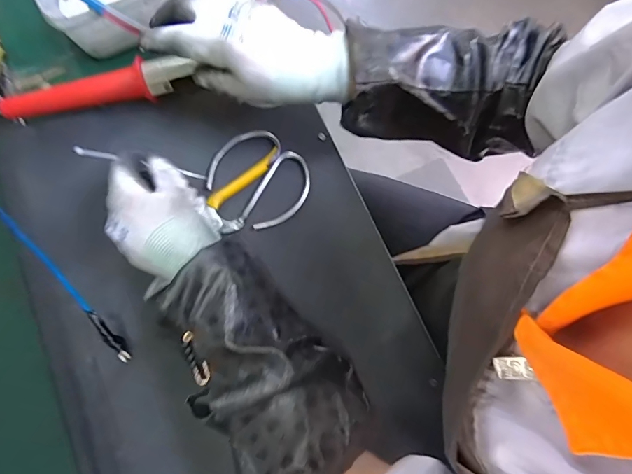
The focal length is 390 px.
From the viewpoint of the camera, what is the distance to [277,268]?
1.306 ft

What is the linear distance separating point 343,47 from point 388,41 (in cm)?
3.8

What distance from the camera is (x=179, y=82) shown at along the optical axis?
0.425 metres

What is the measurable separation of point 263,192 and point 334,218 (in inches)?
3.08

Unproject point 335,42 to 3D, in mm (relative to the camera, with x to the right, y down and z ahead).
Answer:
(17, -165, 337)

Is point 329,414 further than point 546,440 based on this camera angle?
Yes

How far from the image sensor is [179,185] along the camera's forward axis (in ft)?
1.079

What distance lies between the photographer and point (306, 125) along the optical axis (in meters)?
0.432

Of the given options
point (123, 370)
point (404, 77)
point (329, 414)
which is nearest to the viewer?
point (329, 414)

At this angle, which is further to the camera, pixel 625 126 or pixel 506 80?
pixel 506 80

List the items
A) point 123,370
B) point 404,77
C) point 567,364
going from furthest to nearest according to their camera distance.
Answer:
point 123,370 > point 404,77 > point 567,364

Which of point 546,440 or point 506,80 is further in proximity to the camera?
point 506,80

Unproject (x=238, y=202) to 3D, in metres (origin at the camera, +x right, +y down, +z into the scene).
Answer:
(-0.080, -0.035, 0.408)

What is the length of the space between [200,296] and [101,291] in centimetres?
17.6

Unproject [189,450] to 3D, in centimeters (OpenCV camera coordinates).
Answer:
(-11.6, 19.5, 36.0)

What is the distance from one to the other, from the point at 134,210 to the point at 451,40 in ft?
0.969

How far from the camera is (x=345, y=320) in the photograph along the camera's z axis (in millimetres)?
386

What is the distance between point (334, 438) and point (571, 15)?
167.9 centimetres

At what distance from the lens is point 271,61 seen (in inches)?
12.56

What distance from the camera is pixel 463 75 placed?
1.101 ft

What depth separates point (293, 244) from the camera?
1.326ft

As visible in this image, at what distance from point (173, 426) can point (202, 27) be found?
34.6cm

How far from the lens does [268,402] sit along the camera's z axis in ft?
0.921
